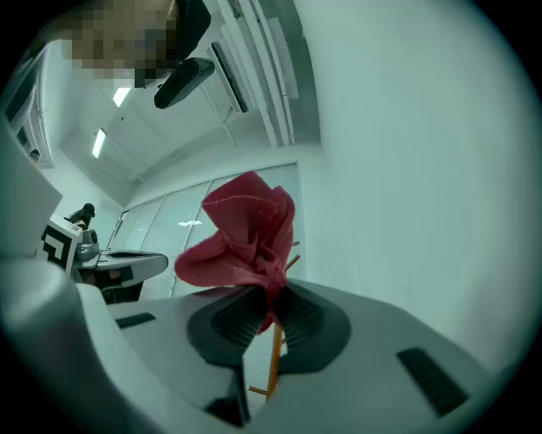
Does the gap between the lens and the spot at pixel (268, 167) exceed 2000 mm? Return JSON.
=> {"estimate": false}
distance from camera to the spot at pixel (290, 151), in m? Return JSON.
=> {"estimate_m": 1.373}
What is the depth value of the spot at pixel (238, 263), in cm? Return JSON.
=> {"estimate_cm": 9.7}
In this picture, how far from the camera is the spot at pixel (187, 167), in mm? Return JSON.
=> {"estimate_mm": 1711}
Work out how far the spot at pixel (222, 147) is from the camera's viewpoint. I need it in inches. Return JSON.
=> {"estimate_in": 70.8}
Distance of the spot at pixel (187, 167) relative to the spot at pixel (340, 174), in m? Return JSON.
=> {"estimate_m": 2.073}
